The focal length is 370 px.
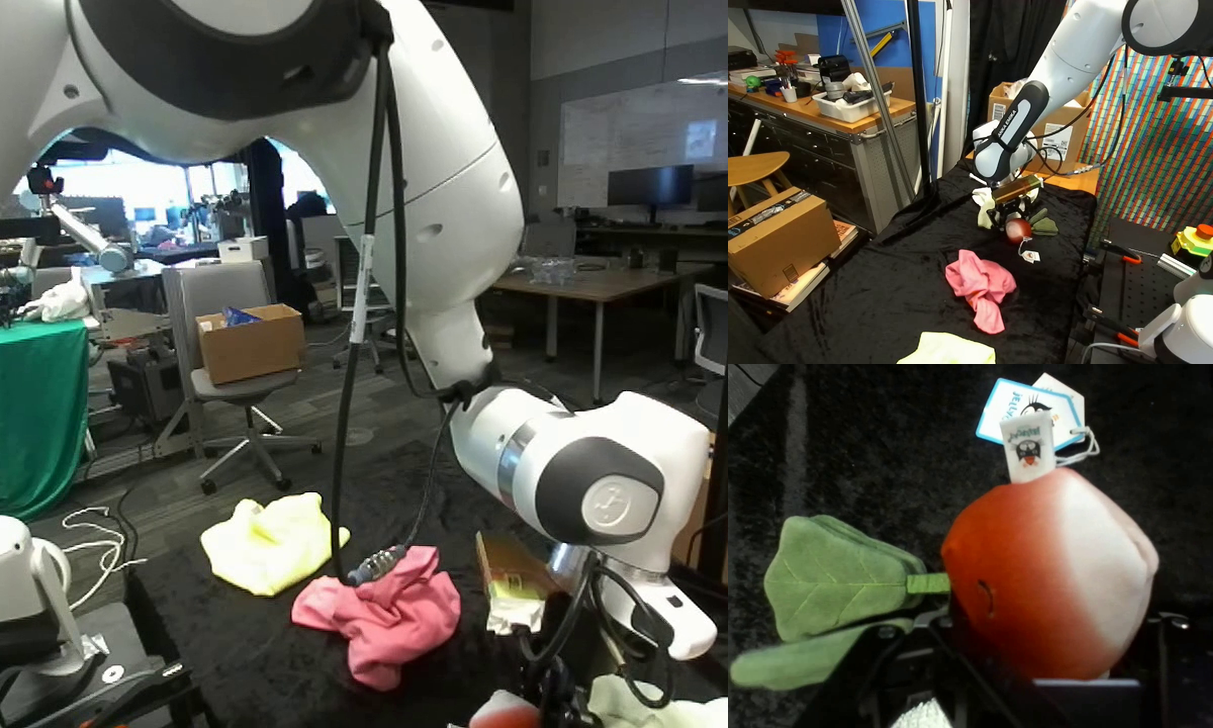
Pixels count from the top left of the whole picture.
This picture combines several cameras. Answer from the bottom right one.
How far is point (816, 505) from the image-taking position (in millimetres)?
218

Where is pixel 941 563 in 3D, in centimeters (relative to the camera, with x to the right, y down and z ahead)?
(-1.6, 1.0, 19.7)

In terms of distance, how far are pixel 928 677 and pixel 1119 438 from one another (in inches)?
5.54

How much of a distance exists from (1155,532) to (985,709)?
0.13 meters

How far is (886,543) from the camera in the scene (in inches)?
7.37

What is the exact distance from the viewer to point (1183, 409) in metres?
0.17

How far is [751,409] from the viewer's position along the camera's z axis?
9.12 inches

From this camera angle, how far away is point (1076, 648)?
0.12 m

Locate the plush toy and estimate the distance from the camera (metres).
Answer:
[1034,567], 0.120 metres

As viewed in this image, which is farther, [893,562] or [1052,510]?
[893,562]

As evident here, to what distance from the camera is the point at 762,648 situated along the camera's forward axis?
222 mm

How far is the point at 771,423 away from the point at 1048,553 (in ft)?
0.65

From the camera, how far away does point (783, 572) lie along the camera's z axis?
0.568 ft

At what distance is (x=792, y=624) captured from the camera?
0.17 metres

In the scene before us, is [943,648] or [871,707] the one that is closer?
[871,707]

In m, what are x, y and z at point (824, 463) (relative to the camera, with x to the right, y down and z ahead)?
(-0.086, -0.049, 0.218)

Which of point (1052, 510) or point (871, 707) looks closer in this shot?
point (871, 707)

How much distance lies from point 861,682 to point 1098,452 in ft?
0.48
